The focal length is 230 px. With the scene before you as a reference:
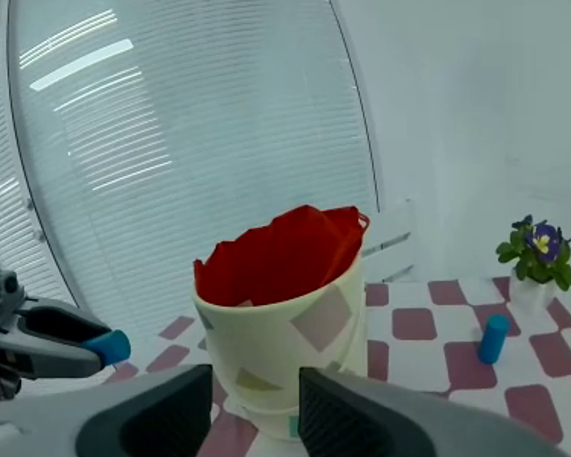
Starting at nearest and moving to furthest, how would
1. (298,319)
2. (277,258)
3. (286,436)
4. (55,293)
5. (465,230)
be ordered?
(298,319), (286,436), (277,258), (55,293), (465,230)

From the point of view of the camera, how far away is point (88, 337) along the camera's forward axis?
16.9cm

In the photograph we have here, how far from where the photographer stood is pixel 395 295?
16.99 inches

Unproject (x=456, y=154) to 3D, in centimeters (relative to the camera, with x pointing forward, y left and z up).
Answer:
(69.9, -58.6, 26.6)

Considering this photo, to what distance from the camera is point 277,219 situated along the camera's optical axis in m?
0.31

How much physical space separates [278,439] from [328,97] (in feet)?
2.74

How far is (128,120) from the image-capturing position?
0.55 m

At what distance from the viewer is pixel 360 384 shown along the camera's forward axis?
0.07 m

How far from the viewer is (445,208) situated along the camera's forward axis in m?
0.79

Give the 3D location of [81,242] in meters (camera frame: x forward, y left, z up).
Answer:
(0.550, 0.625, -0.025)

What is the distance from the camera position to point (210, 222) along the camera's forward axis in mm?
661

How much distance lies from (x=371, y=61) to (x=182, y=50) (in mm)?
581

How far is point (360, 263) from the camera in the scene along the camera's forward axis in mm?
193

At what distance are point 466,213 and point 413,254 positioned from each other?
241mm

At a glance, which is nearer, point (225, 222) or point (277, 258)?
point (277, 258)

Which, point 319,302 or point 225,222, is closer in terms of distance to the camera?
point 319,302

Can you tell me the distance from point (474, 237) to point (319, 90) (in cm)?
70.7
